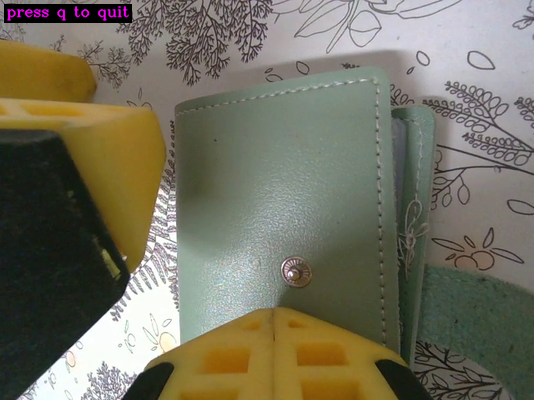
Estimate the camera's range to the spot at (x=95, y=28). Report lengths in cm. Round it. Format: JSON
{"answer_cm": 15}
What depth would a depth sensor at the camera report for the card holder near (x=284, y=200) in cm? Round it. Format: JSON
{"answer_cm": 9}
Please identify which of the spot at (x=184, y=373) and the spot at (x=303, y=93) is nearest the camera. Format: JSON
{"answer": "spot at (x=184, y=373)"}
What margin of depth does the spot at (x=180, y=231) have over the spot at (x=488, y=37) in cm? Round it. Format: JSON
{"answer_cm": 3}
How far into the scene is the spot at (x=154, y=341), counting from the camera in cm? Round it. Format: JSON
{"answer_cm": 14}
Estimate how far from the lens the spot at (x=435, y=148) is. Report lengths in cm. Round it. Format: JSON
{"answer_cm": 8}
